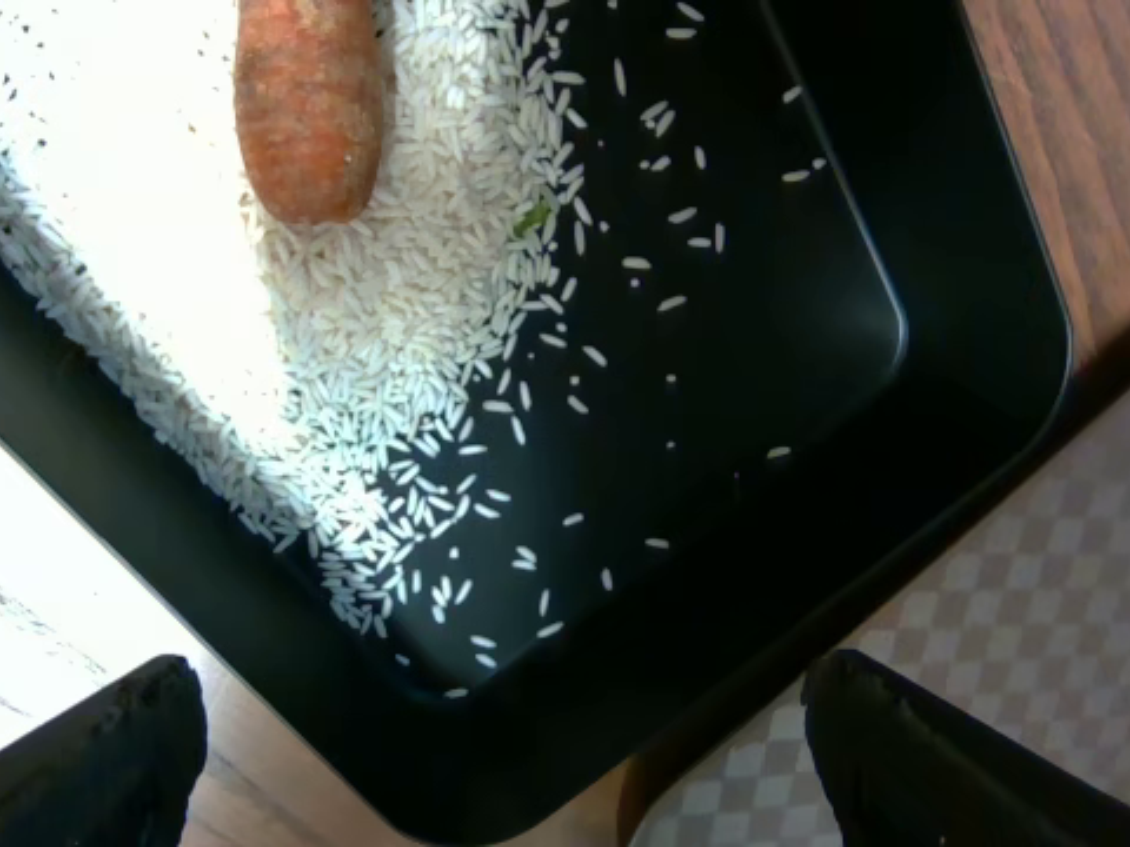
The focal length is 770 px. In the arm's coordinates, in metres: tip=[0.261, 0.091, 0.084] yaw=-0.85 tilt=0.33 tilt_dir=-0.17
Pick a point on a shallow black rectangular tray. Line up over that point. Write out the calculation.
Shallow black rectangular tray: at (900, 342)
Spot straight below the gripper: (397, 470)
Gap right in the picture ≈ 0.137 m
Gap up in the picture ≈ 0.027 m
Picture right, in the arm's axes = (cos(yaw), sin(yaw)) = (cos(-0.85), sin(-0.85)) = (0.660, -0.751)
Picture up, in the arm's axes = (-sin(yaw), cos(yaw)) = (0.751, 0.660)
Move = gap right × picture right + gap up × picture up = 0.137 × (0.660, -0.751) + 0.027 × (0.751, 0.660) = (0.111, -0.085) m
Target = tip + move = (0.261, 0.091) + (0.111, -0.085) = (0.372, 0.006) m
Length of the move = √(0.111² + (-0.085)²) = 0.140 m
Lined up already (within 0.02 m)? 0.140 ≥ 0.02, so no
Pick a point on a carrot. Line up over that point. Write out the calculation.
Carrot: at (309, 83)
Spot straight below the gripper: (397, 470)
Gap right in the picture ≈ -0.017 m
Gap up in the picture ≈ 0.080 m
Picture right, in the arm's axes = (cos(yaw), sin(yaw)) = (cos(-0.85), sin(-0.85)) = (0.660, -0.751)
Picture up, in the arm's axes = (-sin(yaw), cos(yaw)) = (0.751, 0.660)
Move = gap right × picture right + gap up × picture up = -0.017 × (0.660, -0.751) + 0.080 × (0.751, 0.660) = (0.049, 0.066) m
Target = tip + move = (0.261, 0.091) + (0.049, 0.066) = (0.310, 0.157) m
Length of the move = √(0.049² + 0.066²) = 0.082 m
Lined up already (within 0.02 m)? 0.082 ≥ 0.02, so no
